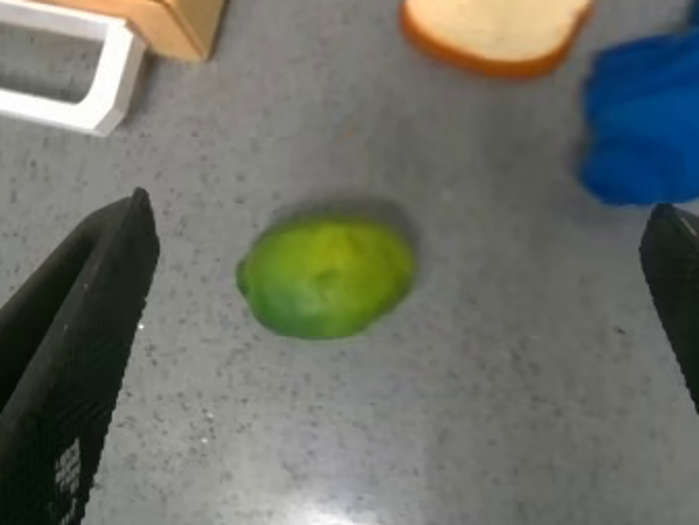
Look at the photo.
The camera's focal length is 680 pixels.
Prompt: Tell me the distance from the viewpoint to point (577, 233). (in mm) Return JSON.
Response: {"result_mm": 364}

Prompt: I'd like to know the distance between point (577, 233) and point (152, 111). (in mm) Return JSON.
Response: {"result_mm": 250}

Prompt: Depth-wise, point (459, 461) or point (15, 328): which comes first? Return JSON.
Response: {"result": "point (15, 328)"}

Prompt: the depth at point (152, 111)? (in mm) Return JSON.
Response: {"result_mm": 391}

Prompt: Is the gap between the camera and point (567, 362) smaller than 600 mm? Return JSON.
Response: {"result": true}

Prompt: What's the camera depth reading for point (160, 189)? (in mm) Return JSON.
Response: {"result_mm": 385}

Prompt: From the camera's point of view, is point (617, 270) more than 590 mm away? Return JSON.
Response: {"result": false}

